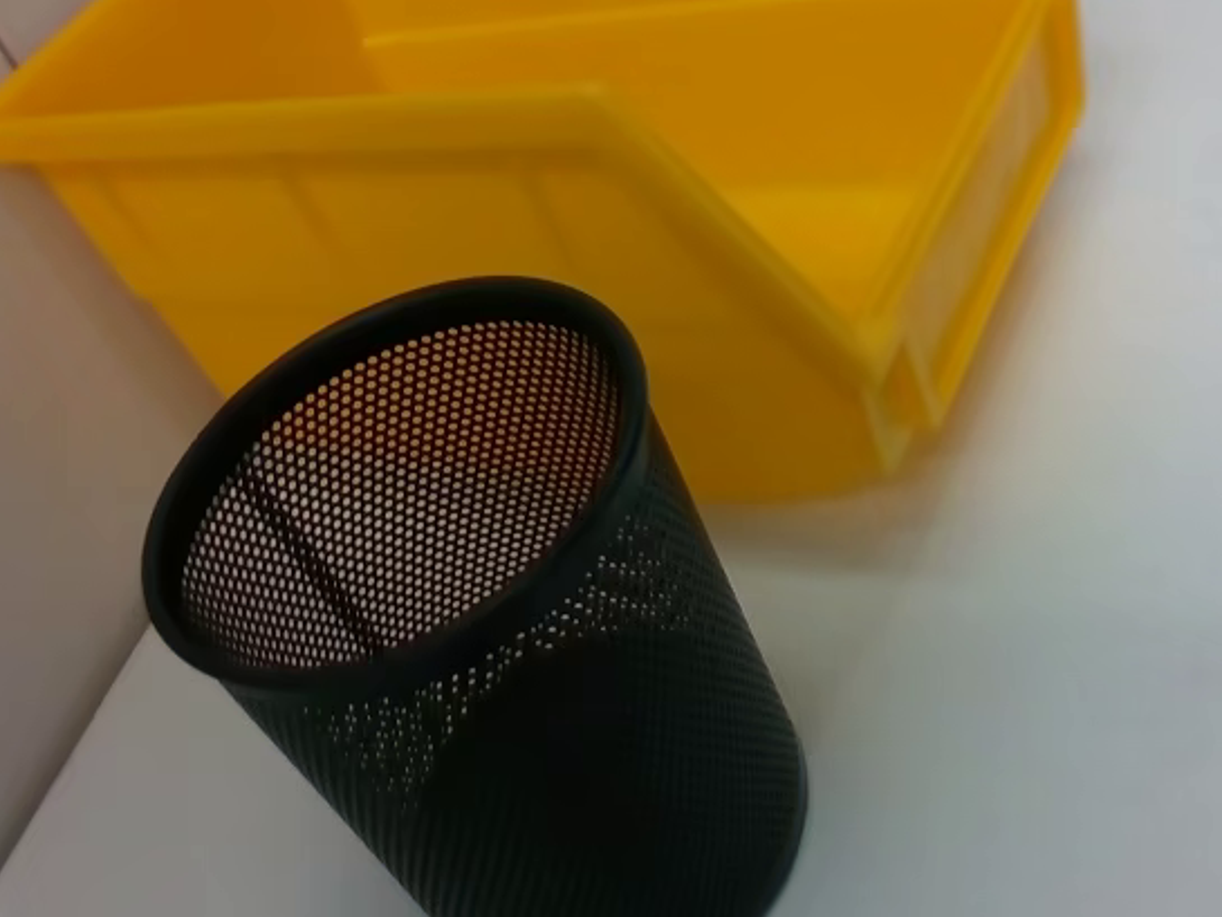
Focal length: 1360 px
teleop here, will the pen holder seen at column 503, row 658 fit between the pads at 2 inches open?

No.

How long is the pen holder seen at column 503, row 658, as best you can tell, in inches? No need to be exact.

My estimate is 5 inches.

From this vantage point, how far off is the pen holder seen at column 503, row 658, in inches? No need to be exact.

7 inches from the camera.

